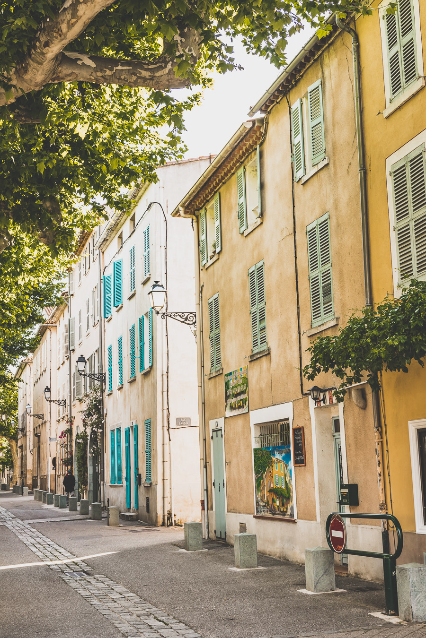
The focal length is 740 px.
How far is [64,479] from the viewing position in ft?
112

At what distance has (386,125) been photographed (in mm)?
9656

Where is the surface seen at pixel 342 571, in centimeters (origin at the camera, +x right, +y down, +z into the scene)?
(188, 366, 1077)

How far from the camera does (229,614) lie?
8.10 meters

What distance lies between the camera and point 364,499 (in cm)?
1002

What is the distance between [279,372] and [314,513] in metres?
2.62

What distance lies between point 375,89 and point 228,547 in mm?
9085

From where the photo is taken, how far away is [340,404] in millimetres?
10734

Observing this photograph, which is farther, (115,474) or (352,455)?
(115,474)

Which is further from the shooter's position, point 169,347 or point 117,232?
point 117,232

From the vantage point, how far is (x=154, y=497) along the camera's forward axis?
21.3 m

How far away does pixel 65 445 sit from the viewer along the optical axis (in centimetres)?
3856

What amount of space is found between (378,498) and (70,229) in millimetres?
7589

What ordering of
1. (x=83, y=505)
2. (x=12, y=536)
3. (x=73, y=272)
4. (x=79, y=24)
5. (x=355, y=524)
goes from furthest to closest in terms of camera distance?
(x=73, y=272) > (x=83, y=505) > (x=12, y=536) > (x=355, y=524) > (x=79, y=24)

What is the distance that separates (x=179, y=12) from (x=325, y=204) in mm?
4649

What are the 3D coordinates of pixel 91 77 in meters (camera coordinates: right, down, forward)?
(-1.30, -2.59, 7.96)

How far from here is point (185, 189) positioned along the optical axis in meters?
22.4

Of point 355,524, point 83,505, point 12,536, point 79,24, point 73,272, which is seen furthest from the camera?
point 73,272

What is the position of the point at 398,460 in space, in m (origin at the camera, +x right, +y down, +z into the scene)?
(2.29, 1.74, 9.16)

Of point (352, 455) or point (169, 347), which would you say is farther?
point (169, 347)

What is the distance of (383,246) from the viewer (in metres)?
9.66

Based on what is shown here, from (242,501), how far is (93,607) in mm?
6312

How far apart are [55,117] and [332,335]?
5.01 meters
